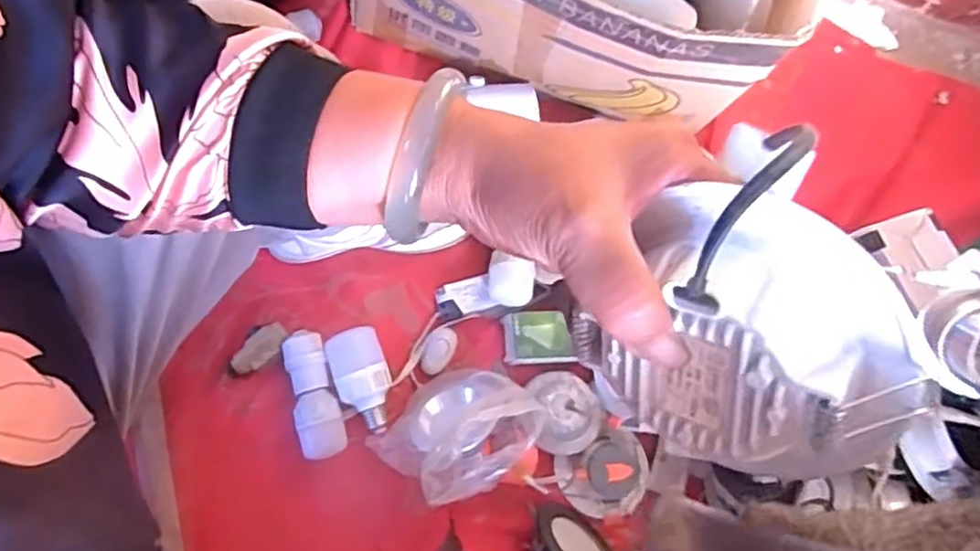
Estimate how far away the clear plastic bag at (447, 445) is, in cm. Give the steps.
Edges: (528, 391), (425, 500)
True size ~ 14.9 cm
Size in the image = sqrt((528 - 425)**2 + (500 - 391)**2) = 150 px
Focal length ~ 690 px
Depth = focal length * true size / size in the image = 690 * 14.9 / 150 = 68.5 cm
